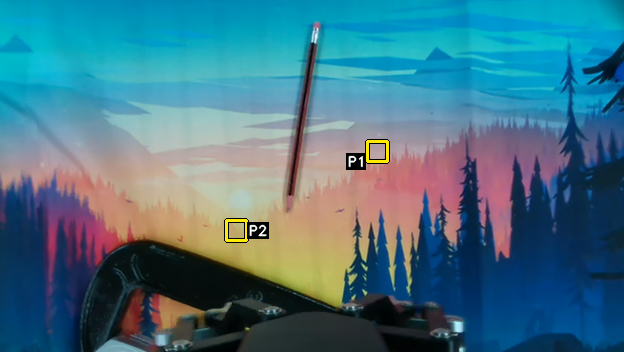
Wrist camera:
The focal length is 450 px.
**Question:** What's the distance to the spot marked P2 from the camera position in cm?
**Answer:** 44.7 cm

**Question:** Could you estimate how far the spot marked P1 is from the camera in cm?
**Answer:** 44.6 cm

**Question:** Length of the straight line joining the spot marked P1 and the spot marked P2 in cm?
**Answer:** 16.1 cm

